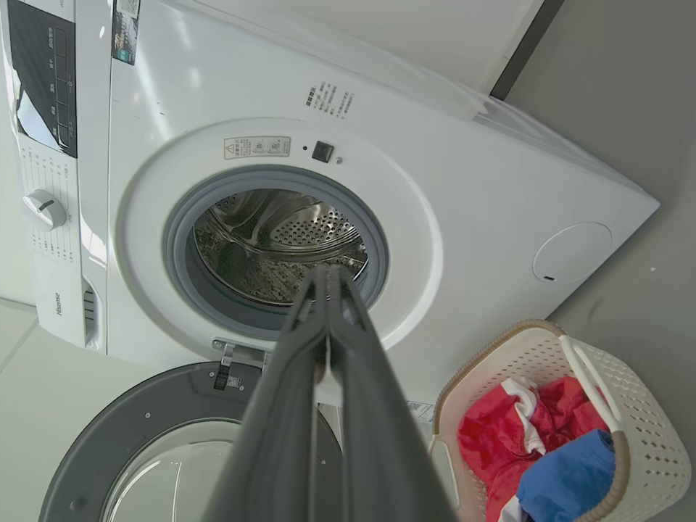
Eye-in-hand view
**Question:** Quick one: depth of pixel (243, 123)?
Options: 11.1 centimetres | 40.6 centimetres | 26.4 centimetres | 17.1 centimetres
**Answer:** 40.6 centimetres

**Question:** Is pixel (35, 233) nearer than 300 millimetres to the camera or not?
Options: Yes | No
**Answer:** No

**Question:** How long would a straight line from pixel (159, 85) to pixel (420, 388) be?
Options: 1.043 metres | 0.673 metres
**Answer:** 0.673 metres

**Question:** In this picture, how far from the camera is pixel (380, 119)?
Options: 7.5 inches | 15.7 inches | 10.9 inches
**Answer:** 15.7 inches

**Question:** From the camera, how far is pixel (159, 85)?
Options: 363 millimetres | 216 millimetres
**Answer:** 363 millimetres

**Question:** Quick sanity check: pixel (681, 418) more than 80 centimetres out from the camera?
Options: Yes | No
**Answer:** No

